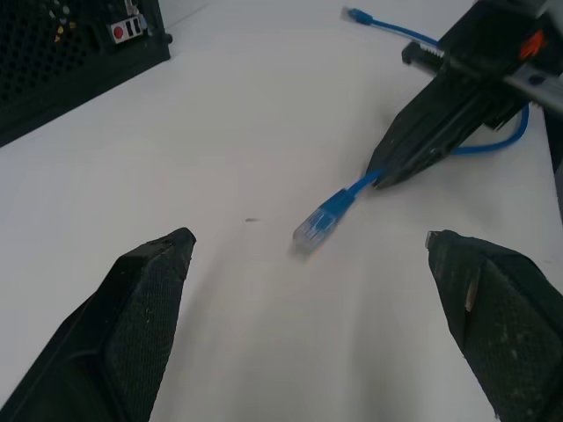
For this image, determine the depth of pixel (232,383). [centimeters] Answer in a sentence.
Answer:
Pixel (232,383) appears at a camera distance of 13.7 cm.
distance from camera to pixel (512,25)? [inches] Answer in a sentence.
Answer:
Pixel (512,25) sits 5.8 in from the camera.
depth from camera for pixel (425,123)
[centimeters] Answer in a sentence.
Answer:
Relative to the camera, pixel (425,123) sits at a depth of 17.7 cm.
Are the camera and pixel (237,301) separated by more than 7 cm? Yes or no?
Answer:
yes
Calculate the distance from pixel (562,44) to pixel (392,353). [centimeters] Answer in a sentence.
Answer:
From pixel (562,44) to pixel (392,353) it is 16.0 cm.
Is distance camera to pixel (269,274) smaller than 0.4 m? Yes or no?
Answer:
yes
